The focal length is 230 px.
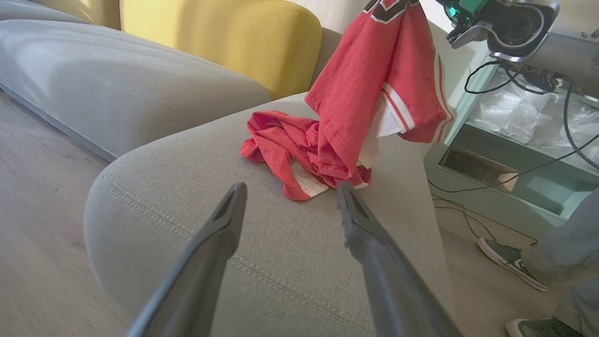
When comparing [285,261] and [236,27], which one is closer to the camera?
[285,261]

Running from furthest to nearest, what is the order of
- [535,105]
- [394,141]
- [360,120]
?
[535,105]
[394,141]
[360,120]

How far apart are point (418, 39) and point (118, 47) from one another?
3.269 ft

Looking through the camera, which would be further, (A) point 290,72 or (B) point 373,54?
(A) point 290,72

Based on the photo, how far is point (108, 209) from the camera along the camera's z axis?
11.98 inches

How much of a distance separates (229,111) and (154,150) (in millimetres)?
424

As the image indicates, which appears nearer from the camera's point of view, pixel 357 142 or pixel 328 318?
pixel 328 318

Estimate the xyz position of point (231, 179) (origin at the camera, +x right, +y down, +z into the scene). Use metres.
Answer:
(-0.096, 0.026, 0.336)

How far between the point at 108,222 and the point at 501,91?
1395 mm

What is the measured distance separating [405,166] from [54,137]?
123.4 cm

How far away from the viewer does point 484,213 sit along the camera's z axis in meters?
1.220

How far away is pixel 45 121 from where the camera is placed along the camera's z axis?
35.69 inches

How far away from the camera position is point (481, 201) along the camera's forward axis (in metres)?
1.208

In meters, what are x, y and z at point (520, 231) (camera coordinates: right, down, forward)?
(1.181, 0.376, 1.170)

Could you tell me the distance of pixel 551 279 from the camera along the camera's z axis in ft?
2.556

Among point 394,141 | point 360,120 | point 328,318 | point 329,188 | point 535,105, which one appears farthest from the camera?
point 535,105

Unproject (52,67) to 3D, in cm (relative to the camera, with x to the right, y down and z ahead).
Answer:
(-77.4, -29.6, 68.1)

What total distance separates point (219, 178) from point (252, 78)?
2.456 ft

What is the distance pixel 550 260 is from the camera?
755mm

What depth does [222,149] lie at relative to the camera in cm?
39.1

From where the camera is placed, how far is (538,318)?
0.717m

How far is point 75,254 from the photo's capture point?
20.30 inches

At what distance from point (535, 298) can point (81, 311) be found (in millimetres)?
1372
